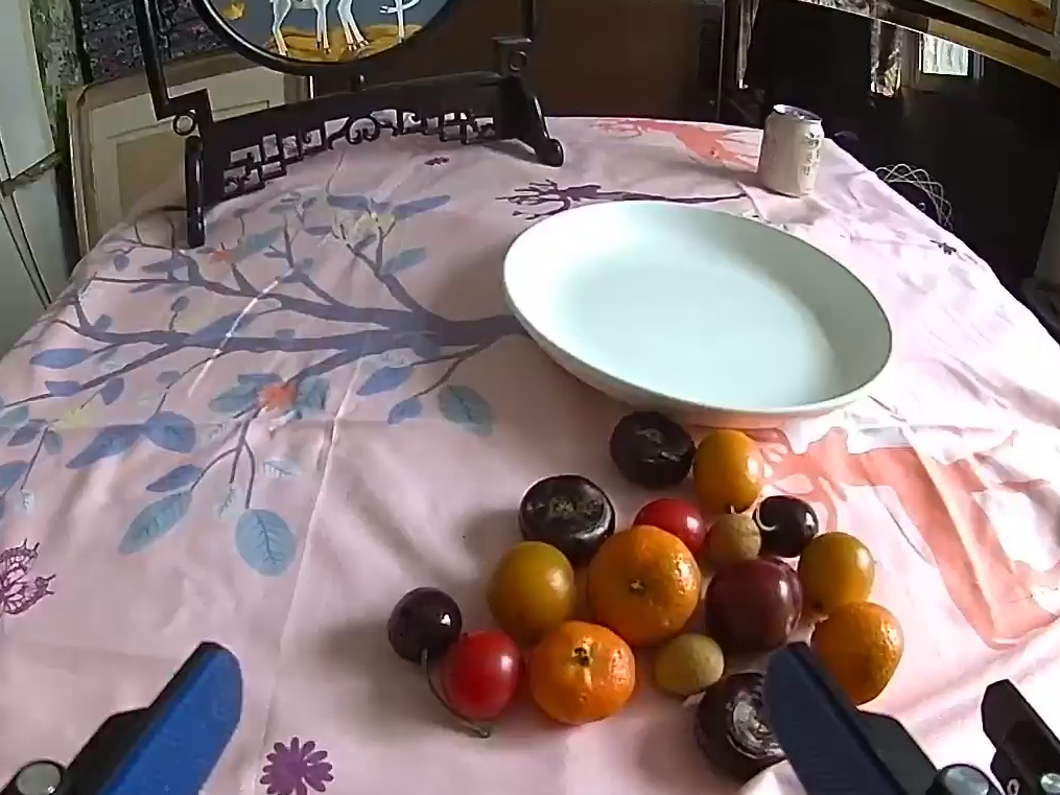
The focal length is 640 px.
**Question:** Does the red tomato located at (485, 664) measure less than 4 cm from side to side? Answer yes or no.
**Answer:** Yes

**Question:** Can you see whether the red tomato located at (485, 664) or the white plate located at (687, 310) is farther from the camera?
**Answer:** The white plate.

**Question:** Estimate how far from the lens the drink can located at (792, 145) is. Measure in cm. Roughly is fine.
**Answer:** 55 cm from the camera.

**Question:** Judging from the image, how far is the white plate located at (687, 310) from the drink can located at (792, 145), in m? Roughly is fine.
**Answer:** They're about 0.31 m apart.

